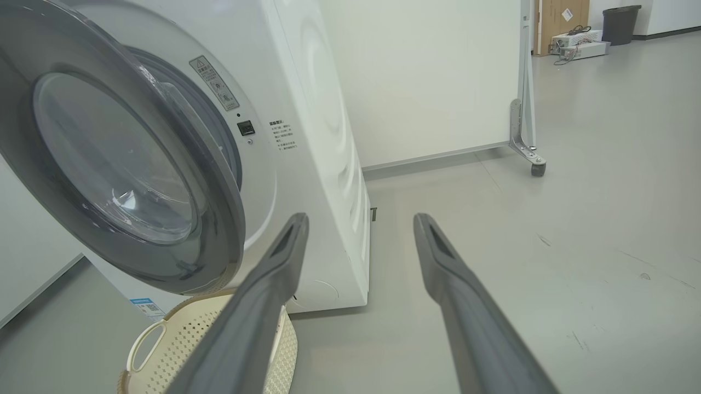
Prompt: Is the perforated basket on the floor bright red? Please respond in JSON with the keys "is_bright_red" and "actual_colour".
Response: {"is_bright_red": false, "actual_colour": "cream"}

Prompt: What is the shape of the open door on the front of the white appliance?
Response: The open door is round.

Prompt: Find the distance between the door near (230, 219) and the camera.
Response: about 33.0 centimeters

Prompt: pixel (236, 213) vs pixel (95, 186), which is further away
Response: pixel (95, 186)

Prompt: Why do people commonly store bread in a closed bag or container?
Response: A closed bag or container helps to keep bread from drying out.

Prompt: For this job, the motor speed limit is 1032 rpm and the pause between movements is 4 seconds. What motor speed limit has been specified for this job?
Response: The specified motor speed limit is 1032 rpm.

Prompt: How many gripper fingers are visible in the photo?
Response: Two gripper fingers.

